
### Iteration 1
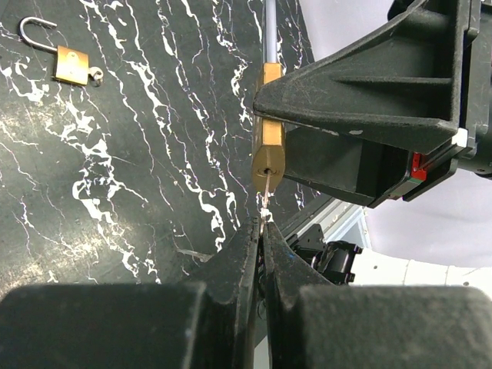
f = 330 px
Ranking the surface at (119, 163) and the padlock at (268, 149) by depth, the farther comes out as the surface at (119, 163).

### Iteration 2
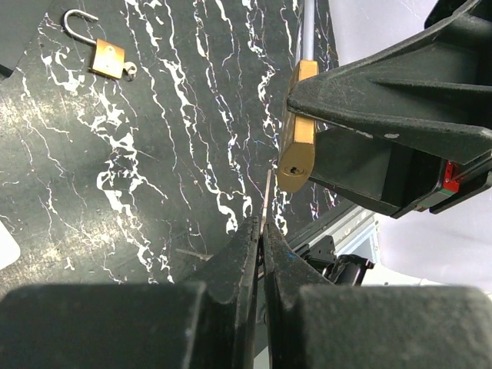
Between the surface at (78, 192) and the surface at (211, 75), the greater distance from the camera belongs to the surface at (211, 75).
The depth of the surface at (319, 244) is 0.66 m.
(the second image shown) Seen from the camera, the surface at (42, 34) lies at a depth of 0.35 m.
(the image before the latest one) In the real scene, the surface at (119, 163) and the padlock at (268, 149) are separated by 0.32 m, point to point.
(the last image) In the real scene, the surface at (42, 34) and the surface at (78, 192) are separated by 0.17 m, point to point.
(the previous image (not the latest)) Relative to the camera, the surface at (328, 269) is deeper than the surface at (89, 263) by 0.14 m.
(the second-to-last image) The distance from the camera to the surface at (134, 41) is 0.44 m.
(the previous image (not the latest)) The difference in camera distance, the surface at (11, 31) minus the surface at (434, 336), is 0.32 m.
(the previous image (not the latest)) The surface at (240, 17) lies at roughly 0.56 m from the camera.
